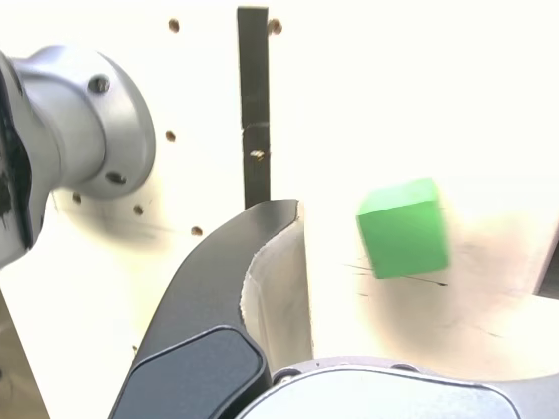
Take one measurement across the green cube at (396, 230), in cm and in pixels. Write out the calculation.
Physical span ≈ 4.2 cm
Edges: (362, 238), (443, 221)
Span in the image = √((443 - 362)² + (238 - 221)²) = 83 px
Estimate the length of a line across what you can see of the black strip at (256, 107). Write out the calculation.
Physical span ≈ 1.8 cm
Edges: (241, 108), (269, 107)
Span in the image = √((269 - 241)² + (108 - 107)²) = 28 px
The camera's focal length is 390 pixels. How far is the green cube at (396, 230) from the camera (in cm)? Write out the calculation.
Depth = focal length × physical span / span in the image = 390 × 4.2 / 83 = 19.7 cm
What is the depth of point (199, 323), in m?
0.076
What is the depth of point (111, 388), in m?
0.419
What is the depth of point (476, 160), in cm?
21.1
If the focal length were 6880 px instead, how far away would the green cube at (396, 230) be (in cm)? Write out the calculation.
Depth = focal length × physical span / span in the image = 6880 × 4.2 / 83 = 348.1 cm
